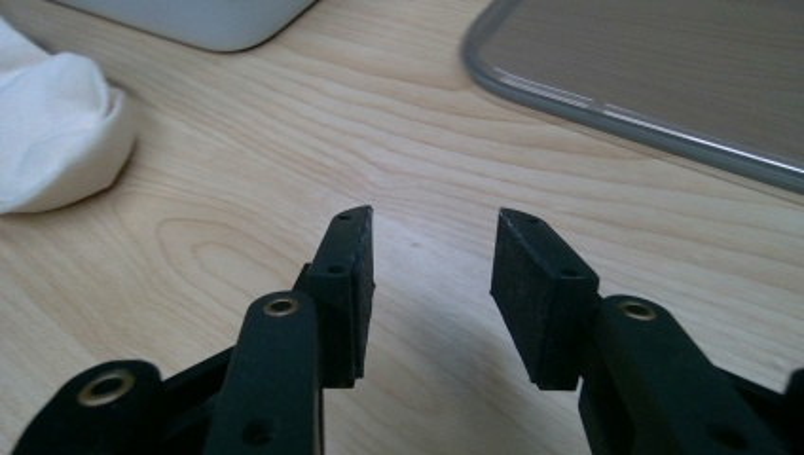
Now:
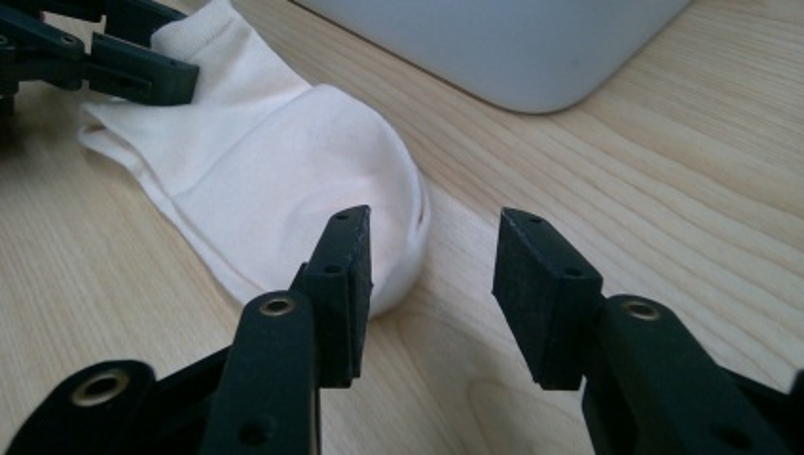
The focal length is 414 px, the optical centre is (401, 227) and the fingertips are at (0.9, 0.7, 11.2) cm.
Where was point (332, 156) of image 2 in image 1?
[65, 101]
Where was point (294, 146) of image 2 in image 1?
[33, 100]
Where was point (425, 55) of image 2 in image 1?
[151, 21]
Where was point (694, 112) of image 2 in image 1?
[350, 31]
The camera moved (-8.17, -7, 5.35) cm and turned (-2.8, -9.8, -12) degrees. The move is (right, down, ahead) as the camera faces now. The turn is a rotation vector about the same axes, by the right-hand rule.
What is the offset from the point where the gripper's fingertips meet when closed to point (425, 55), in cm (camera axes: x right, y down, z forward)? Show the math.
In image 1: (151, 21)
Lens distortion: small
Without the rotation = (151, 21) rotated by (2.8, 9.8, 12) degrees = (280, -27)
Shift in x = 280 - 425 = -145 px
Pixels from centre = 280 - 401 = -121 px
Depth = (focal length × move right - pixels from centre × move ahead) / shift = (414 × (-8.17) - (-121) × 5.35) / (-145) = (-3382.38 - (-647.35)) / (-145) = -2735.03 / (-145) = 18.9 cm
Right of the camera = (x - centre x) × depth / focal length = (425 - 401) × 18.9 / 414 = 1.1 cm
Down from the camera = (y - centre y) × depth / focal length = (55 - 227) × 18.9 / 414 = -7.9 cm
Offset = (right, down, depth) - fingertips = (1.1, -7.9, 18.9) - (0.9, 0.7, 11.2) = (0.2, -8.6, 7.7) cm
Between the fingers? no
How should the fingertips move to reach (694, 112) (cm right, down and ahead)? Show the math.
In image 1: (350, 31)
Lens distortion: small
Without the rotation = (350, 31) rotated by (2.8, 9.8, 12) degrees = (465, 6)
Shift in x = 465 - 694 = -229 px
Pixels from centre = 465 - 401 = 64 px
Depth = (focal length × move right - pixels from centre × move ahead) / shift = (414 × (-8.17) - 64 × 5.35) / (-229) = (-3382.38 - 342.4) / (-229) = -3724.78 / (-229) = 16.3 cm
Right of the camera = (x - centre x) × depth / focal length = (694 - 401) × 16.3 / 414 = 11.5 cm
Down from the camera = (y - centre y) × depth / focal length = (112 - 227) × 16.3 / 414 = -4.5 cm
Offset = (right, down, depth) - fingertips = (11.5, -4.5, 16.3) - (0.9, 0.7, 11.2) = (10.6, -5.2, 5.1) cm
Between the fingers? no
